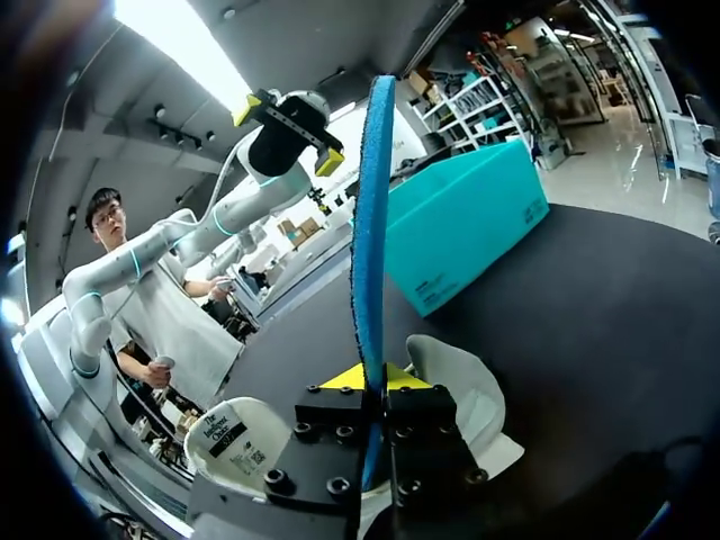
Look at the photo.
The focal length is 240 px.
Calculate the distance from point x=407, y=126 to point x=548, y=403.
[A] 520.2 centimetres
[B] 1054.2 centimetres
A
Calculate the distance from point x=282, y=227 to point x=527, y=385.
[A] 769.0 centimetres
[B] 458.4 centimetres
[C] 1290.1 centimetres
B
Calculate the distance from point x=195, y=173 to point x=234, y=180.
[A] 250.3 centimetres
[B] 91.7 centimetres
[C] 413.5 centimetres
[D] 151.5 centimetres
B
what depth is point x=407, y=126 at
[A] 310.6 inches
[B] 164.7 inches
B
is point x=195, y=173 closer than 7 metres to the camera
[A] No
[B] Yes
B
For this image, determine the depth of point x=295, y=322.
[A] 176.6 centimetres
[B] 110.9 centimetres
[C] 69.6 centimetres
C
